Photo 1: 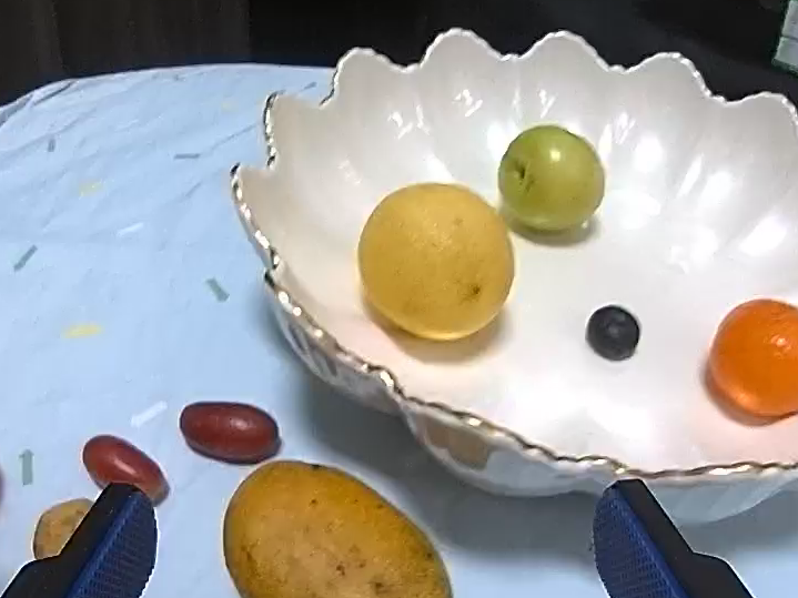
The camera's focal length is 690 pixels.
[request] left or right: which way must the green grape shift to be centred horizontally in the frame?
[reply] left
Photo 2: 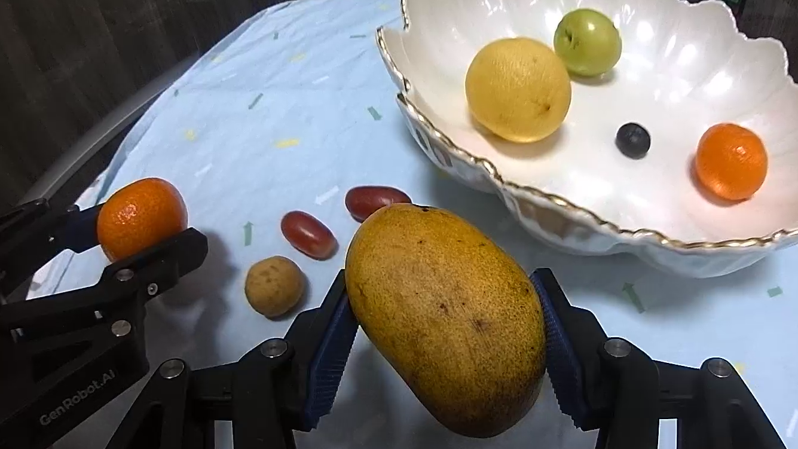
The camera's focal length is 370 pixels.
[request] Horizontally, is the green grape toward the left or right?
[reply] right
